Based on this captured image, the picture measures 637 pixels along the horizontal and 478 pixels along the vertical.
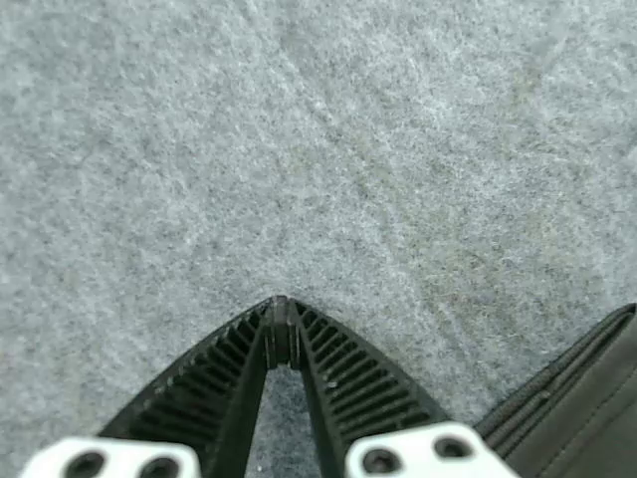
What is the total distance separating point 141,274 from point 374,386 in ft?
0.24

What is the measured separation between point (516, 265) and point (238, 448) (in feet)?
0.32

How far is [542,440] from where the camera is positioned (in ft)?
0.43

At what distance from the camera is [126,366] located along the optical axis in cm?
12.6

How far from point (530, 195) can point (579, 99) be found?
3.6 centimetres

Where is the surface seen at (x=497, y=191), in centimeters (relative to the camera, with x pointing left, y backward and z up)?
(-5.8, -14.0, 1.3)

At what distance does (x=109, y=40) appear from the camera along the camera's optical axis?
13.1cm

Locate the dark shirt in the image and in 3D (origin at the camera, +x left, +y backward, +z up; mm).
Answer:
(587, 408), at (-84, -135, -52)

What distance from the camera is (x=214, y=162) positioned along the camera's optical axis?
0.13 m

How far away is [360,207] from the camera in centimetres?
13.5

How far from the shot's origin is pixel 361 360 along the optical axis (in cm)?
9.7

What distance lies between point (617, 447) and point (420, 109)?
120 millimetres

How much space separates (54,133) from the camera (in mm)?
128

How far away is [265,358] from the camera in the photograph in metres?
0.11

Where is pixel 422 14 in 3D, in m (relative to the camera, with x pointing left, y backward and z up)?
(-0.035, -0.141, 0.068)
